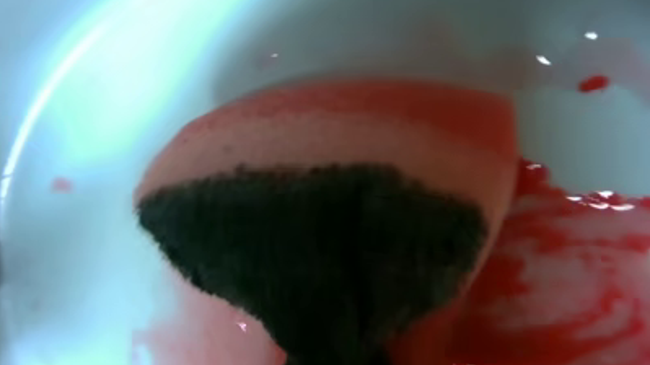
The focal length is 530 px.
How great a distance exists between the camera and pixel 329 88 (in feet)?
0.320

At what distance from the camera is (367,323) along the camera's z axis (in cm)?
7.9

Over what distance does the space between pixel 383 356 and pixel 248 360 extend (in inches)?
1.72

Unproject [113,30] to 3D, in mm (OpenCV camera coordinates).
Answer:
(-41, -30, 104)

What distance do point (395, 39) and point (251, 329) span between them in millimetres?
67

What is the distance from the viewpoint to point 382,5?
0.306ft

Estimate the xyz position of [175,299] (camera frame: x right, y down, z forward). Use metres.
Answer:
(-0.033, 0.026, 0.118)

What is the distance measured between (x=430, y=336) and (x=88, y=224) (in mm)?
78

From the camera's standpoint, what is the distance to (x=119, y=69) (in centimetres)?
10.6

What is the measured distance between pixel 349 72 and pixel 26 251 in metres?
0.085

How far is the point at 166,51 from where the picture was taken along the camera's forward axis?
0.339 feet

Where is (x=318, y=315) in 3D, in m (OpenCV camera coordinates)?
(-0.001, 0.020, 0.078)

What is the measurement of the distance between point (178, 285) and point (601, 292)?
86 millimetres

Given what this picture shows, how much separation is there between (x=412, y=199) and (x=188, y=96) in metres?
0.049

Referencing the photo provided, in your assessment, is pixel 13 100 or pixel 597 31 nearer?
pixel 597 31

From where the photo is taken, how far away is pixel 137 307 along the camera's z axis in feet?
0.396

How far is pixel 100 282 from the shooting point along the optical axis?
0.121m

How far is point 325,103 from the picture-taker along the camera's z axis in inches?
3.80

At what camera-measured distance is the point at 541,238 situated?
0.316ft
